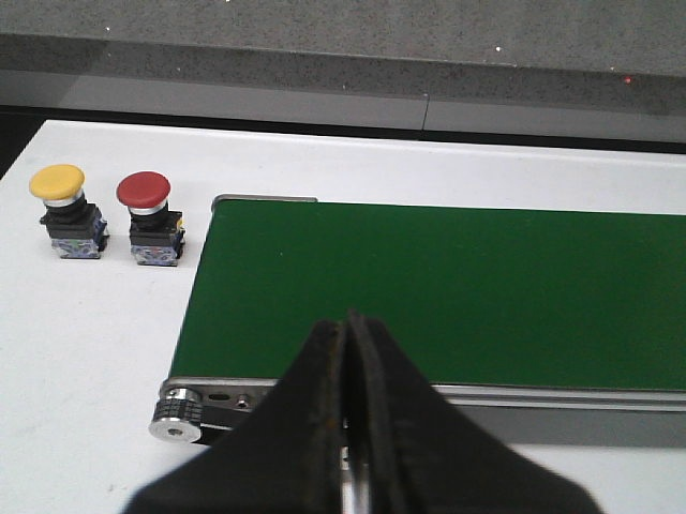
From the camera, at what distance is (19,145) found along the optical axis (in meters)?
0.556

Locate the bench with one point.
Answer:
(87, 354)

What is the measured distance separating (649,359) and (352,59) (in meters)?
0.361

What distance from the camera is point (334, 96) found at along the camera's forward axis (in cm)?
55.1

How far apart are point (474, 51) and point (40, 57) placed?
0.435 meters

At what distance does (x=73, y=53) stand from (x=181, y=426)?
415 mm

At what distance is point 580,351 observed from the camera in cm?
32.0

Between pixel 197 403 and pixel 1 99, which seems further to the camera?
pixel 1 99

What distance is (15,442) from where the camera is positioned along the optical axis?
333 millimetres

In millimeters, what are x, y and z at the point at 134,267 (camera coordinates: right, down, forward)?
(-175, 28, 441)

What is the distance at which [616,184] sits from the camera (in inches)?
21.33

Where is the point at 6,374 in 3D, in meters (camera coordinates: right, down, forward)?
(-0.233, 0.097, 0.366)

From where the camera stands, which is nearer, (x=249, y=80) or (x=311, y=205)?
(x=311, y=205)

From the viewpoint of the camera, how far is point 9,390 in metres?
0.358

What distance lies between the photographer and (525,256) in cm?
37.3

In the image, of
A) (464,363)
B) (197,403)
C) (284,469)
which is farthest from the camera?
(464,363)

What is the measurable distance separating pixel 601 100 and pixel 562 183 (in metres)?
0.092

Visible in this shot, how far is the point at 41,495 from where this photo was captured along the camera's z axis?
0.313 m
